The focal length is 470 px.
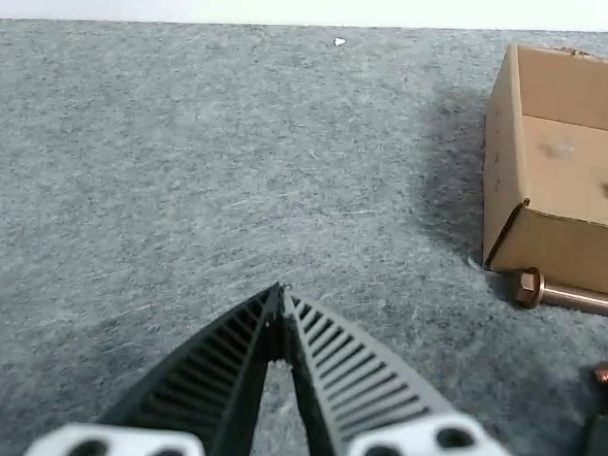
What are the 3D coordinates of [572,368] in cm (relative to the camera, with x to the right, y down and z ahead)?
(11.9, 6.3, 20.7)

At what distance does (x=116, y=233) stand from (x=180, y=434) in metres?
0.19

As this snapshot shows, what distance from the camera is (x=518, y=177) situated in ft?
0.71

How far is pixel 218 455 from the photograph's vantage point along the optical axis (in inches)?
3.02

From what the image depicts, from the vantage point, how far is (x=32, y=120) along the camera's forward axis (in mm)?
313

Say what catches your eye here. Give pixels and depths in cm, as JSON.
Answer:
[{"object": "bolt", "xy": [568, 292], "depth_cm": 22.4}, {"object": "box", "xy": [557, 184], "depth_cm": 28.5}]

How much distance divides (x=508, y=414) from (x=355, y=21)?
352 millimetres

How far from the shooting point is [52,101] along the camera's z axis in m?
0.33

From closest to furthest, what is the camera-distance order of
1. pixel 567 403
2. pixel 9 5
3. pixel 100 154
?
1. pixel 567 403
2. pixel 100 154
3. pixel 9 5

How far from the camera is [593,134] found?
0.32 m

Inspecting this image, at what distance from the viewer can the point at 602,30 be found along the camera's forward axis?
1.440ft

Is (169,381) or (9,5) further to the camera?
(9,5)

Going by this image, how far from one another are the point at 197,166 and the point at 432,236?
0.480 ft

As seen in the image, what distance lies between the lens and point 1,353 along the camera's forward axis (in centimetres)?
20.3

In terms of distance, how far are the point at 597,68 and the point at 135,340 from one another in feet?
1.04

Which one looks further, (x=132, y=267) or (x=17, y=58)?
(x=17, y=58)

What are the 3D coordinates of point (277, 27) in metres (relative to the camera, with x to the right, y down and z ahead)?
(-0.024, -0.178, 0.413)

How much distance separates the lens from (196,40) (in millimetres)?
391
